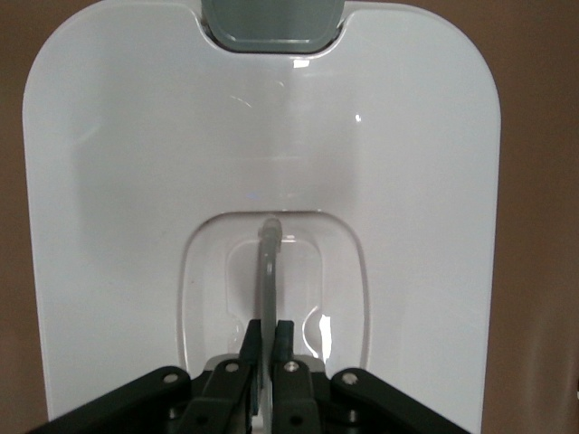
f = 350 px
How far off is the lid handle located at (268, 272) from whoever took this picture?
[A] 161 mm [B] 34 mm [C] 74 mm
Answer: A
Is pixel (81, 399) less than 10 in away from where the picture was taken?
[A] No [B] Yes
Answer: B
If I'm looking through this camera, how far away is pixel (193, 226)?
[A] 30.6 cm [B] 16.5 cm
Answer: B
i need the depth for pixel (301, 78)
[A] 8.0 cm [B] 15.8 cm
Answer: B
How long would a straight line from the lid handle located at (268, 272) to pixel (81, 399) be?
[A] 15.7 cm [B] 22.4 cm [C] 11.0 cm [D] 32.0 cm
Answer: C
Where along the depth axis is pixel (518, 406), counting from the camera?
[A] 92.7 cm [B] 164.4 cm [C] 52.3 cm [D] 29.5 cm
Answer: C
